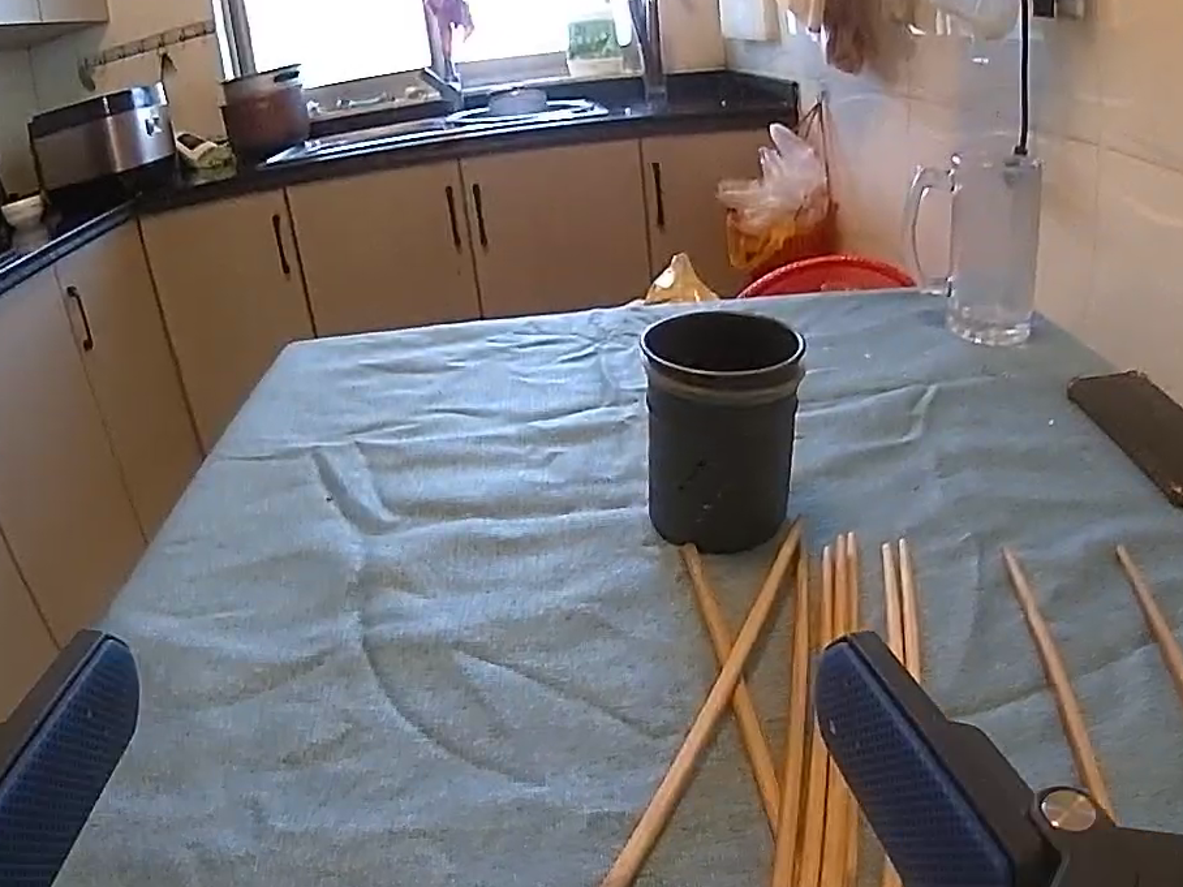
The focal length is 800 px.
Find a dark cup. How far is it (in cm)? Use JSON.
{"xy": [721, 375], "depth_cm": 34.6}
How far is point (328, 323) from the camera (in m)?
1.73
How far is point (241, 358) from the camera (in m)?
1.77
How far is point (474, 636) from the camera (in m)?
0.36
